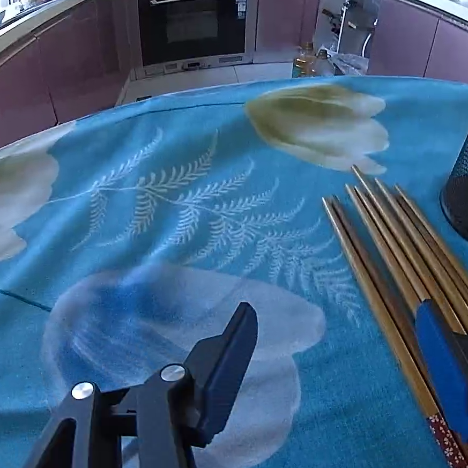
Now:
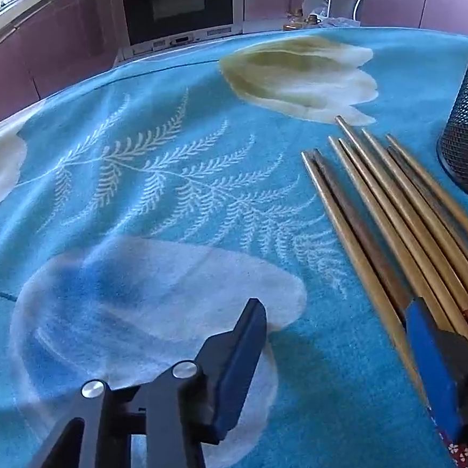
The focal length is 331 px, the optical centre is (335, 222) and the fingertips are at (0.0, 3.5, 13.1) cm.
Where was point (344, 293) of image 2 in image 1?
[358, 322]
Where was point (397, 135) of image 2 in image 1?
[405, 186]
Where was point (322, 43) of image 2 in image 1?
[340, 91]
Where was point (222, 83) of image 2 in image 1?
[248, 126]
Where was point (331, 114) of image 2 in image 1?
[347, 162]
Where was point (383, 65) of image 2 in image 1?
[394, 115]
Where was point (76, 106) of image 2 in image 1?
[109, 133]
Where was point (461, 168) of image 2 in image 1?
[461, 216]
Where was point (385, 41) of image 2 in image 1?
[396, 91]
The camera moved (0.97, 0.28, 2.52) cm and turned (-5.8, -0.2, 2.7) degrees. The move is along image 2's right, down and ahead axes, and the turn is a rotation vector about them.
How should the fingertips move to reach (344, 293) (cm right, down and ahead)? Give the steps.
Same point in image 1: (358, 322)
Lens distortion: small
Without the rotation = (358, 322) rotated by (5.8, 0.2, -2.7) degrees = (362, 285)
Parallax in x = 362 - 344 = 18 px
Pixels from centre = 362 - 335 = 27 px
Depth = (focal length · move right - pixels from centre · move ahead) / parallax = (331 · 0.97 - 27 · 2.52) / 18 = (321.07 - 68.04) / 18 = 253.03 / 18 = 14.1 cm
Right of the camera = (x - centre x) · depth / focal length = (344 - 335) · 14.1 / 331 = 0.4 cm
Down from the camera = (y - centre y) · depth / focal length = (293 - 222) · 14.1 / 331 = 3.0 cm
From the fingertips = (right, down, depth) - fingertips = (0.4, 3.0, 14.1) - (0.0, 3.5, 13.1) = (0.4, -0.5, 1.0) cm
Between the fingers? maybe
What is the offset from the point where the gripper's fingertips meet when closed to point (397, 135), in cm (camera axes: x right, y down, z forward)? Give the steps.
Same point in image 1: (405, 186)
Lens distortion: too large to triangulate
Depth ≈ 20.5 cm
Right of the camera ≈ 4.0 cm
Down from the camera ≈ -5.6 cm
From the fingertips = (right, down, depth) - fingertips = (4.0, -5.6, 20.5) - (0.0, 3.5, 13.1) = (4.0, -9.1, 7.4) cm
Between the fingers? no
